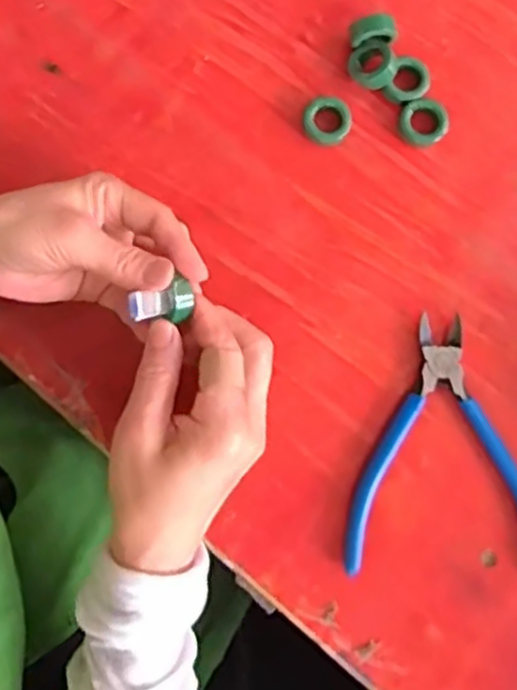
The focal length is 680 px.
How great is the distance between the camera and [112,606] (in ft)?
1.179

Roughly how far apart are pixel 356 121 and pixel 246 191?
86 millimetres

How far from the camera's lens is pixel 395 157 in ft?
1.415

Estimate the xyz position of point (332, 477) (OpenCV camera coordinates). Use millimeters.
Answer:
(43, 71, 435)

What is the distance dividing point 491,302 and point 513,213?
0.059 meters

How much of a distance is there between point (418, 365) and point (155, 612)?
0.641 feet

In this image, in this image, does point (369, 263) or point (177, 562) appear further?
point (369, 263)

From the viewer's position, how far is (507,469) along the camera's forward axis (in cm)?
42.8

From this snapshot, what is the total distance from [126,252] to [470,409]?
222 millimetres

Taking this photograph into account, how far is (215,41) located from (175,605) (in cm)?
33.0

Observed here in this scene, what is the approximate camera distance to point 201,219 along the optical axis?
0.434 metres

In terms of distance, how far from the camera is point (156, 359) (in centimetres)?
36.3

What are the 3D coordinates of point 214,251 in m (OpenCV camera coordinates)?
(-0.028, -0.062, 0.434)

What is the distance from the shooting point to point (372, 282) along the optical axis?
0.430 metres

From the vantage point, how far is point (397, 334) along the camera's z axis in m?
0.429

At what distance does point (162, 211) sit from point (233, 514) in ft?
0.603

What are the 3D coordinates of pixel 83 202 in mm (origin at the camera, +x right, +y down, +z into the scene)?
(-95, -78, 360)

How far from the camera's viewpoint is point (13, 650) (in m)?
0.398

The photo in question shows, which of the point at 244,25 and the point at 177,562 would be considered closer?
the point at 177,562

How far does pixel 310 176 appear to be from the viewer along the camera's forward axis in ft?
1.413
